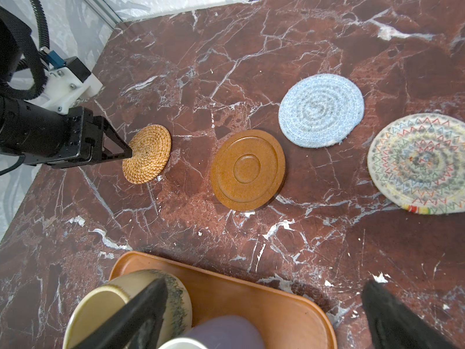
Prompt: How far sideways must you move the gripper to be aligned with the tray at pixel 293,324, in metres?
Response: right 0.035

Prompt: would 0.03 m of forward travel leave the gripper short of the beige cup at pixel 108,297
Response: Yes

Prompt: What planar move lines the claw up with the blue-grey woven coaster at pixel 322,104, no forward motion, in metres?
Response: right 0.085, up 0.048

Prompt: If the end effector travels 0.08 m straight along where it's pointed, does it stop short of the tray at pixel 293,324?
Response: No

Prompt: How should I move, left or right, to get my gripper in line with the beige cup at pixel 108,297?
Response: left

